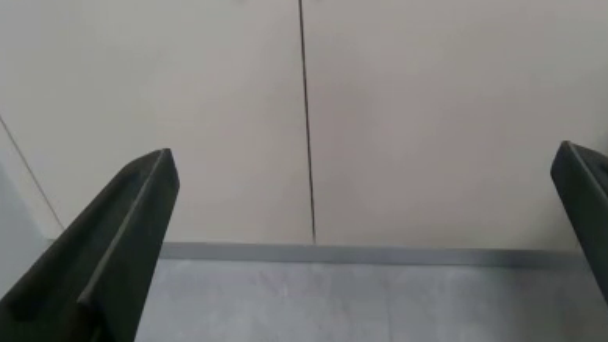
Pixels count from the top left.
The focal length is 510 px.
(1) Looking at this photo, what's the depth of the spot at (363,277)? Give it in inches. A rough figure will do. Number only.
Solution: 36
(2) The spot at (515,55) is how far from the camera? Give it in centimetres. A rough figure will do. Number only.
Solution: 55
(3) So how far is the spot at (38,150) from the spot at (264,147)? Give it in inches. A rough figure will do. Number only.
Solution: 12
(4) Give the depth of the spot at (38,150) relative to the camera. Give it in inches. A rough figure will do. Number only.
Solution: 28
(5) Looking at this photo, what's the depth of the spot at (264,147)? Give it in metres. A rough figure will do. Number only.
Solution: 0.68
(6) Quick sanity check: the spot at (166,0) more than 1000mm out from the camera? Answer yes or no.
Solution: no
